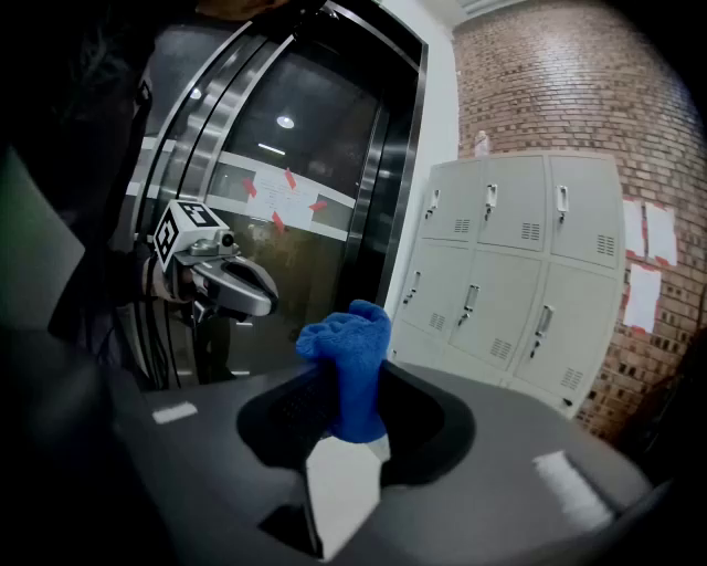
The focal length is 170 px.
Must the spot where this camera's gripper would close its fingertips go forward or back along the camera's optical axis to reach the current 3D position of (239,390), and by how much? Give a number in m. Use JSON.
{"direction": "back", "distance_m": 0.056}

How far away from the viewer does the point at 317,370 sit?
81 mm

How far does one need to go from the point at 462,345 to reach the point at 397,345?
1.149ft

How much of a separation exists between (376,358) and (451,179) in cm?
95.8

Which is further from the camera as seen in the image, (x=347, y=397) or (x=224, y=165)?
(x=224, y=165)

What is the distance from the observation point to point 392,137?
807 millimetres

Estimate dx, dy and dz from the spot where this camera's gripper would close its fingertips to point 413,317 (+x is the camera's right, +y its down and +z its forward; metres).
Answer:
(0.302, 0.136, 0.694)

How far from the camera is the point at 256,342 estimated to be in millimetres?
702

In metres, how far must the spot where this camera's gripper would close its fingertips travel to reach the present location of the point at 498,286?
0.678

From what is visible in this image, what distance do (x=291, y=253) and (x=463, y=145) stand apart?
157.0cm

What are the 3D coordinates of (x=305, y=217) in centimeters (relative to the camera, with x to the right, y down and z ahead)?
(-22.9, -29.1, 72.8)

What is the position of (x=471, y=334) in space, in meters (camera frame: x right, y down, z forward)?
(0.462, 0.216, 0.569)

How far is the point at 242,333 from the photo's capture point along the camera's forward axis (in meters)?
0.663

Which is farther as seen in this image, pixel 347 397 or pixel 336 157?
pixel 336 157

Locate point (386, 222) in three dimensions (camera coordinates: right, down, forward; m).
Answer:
(0.154, -0.283, 0.791)

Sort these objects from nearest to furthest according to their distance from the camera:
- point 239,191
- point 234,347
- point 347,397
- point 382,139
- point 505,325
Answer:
point 347,397
point 505,325
point 239,191
point 234,347
point 382,139

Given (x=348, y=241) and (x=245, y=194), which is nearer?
(x=245, y=194)

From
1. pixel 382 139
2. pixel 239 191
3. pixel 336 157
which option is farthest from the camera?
pixel 382 139

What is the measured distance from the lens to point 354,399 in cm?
8.9

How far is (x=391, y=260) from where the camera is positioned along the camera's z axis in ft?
2.585

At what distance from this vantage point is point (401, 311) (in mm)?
866

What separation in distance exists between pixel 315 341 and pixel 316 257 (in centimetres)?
72.7

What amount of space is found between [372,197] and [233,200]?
690mm

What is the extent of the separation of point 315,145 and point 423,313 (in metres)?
0.975

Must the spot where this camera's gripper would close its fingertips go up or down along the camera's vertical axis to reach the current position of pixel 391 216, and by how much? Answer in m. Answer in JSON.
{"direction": "up", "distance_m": 0.363}

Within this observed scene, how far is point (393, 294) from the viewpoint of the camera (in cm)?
85.2

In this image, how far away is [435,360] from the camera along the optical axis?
0.667m
